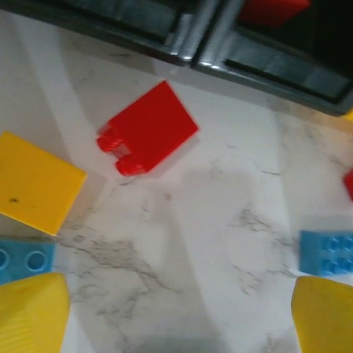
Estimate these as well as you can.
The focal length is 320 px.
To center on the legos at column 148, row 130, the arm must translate left.
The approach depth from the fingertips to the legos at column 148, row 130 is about 8.3cm.
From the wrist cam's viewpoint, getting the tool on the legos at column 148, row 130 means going up.
